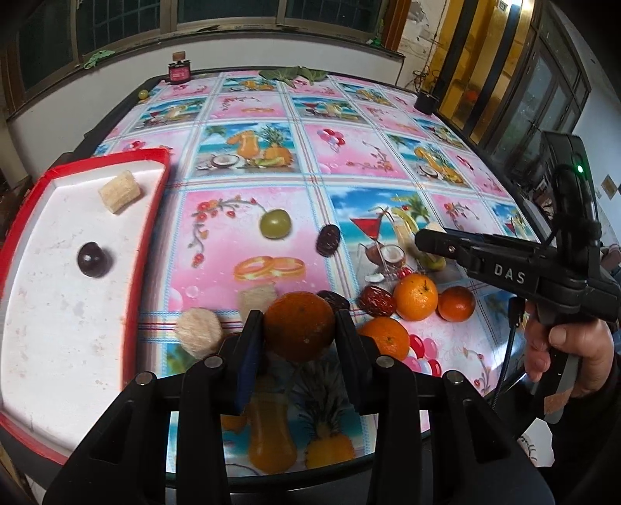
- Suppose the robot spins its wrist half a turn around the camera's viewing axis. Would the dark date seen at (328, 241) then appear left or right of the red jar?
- Left
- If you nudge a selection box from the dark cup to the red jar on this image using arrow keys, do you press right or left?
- Left
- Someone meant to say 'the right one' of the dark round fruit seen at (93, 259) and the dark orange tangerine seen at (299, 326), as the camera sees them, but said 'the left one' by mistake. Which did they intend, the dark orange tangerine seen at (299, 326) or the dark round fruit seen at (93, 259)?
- The dark orange tangerine
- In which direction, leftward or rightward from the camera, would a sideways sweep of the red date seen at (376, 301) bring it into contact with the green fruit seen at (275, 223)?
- Leftward
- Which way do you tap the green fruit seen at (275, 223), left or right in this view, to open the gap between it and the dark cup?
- Left
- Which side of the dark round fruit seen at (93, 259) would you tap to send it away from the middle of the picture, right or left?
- Right
